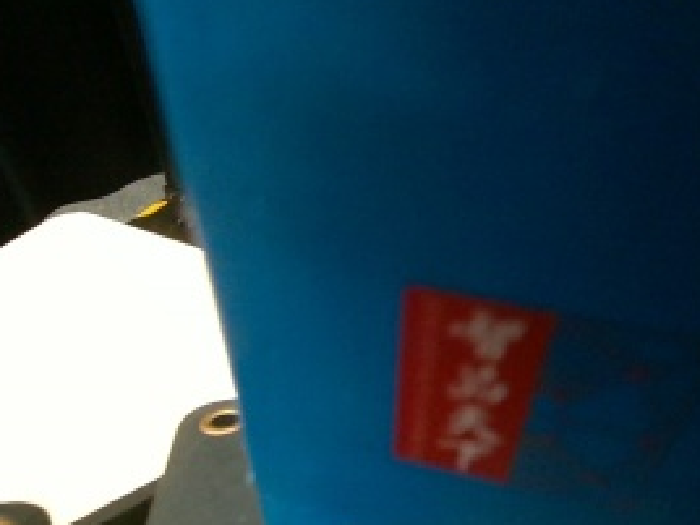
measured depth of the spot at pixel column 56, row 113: 1.53 m.
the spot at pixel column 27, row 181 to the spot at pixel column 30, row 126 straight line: 0.14 m.
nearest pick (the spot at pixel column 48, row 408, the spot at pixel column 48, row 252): The spot at pixel column 48, row 408.
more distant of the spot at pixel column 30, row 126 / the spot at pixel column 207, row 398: The spot at pixel column 30, row 126.
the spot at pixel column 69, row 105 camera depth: 1.54 m.
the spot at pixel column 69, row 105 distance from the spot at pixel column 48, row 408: 1.42 m.
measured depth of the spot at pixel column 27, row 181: 1.52 m.
